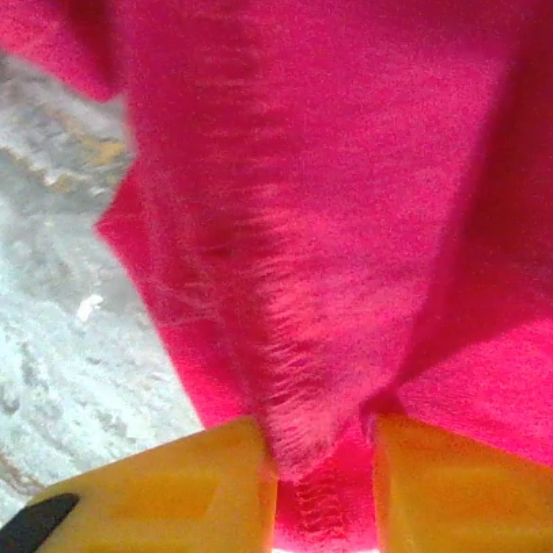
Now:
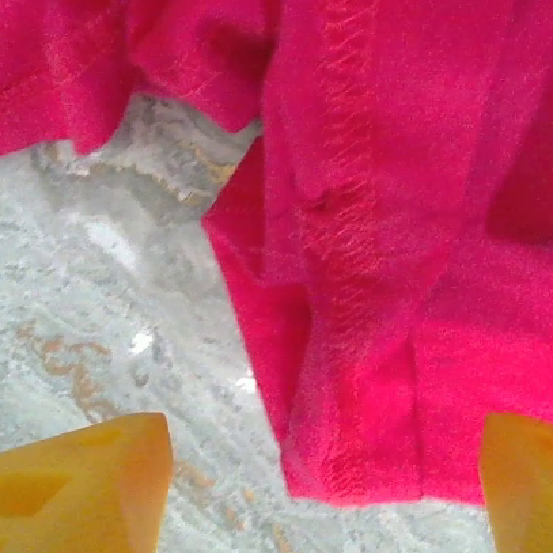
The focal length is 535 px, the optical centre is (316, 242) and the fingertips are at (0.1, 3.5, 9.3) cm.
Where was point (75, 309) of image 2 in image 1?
out of view
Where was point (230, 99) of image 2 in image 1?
[83, 61]
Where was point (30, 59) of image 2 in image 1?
out of view
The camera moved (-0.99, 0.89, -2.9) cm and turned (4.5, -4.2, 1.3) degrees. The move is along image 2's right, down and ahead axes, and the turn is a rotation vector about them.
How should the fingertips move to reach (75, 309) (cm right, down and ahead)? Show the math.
Match in image 1: out of view, so can't triangulate
Estimated depth ≈ 14.6 cm
Right of the camera = (x - centre x) × depth / focal length = (75 - 316) × 14.6 / 535 = -6.6 cm
Down from the camera = (y - centre y) × depth / focal length = (309 - 242) × 14.6 / 535 = 1.8 cm
From the fingertips = (right, down, depth) - fingertips = (-6.6, 1.8, 14.6) - (0.1, 3.5, 9.3) = (-6.7, -1.7, 5.3) cm
Between the fingers? no
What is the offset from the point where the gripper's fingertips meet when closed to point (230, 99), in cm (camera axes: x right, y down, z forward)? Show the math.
Match in image 1: (83, 61)
Lens distortion: small
With the camera's turn undone = (83, 61) rotated by (-4.5, 4.2, -1.3) degrees = (130, 116)
Shift in x = 130 - 230 = -100 px
Pixels from centre = 130 - 316 = -186 px
Depth = (focal length × move right - pixels from centre × move ahead) / shift = (535 × (-0.99) - (-186) × (-2.9)) / (-100) = (-529.65 - 539.4) / (-100) = -1069.05 / (-100) = 10.7 cm
Right of the camera = (x - centre x) × depth / focal length = (230 - 316) × 10.7 / 535 = -1.7 cm
Down from the camera = (y - centre y) × depth / focal length = (99 - 242) × 10.7 / 535 = -2.9 cm
From the fingertips = (right, down, depth) - fingertips = (-1.7, -2.9, 10.7) - (0.1, 3.5, 9.3) = (-1.8, -6.4, 1.4) cm
Between the fingers? no
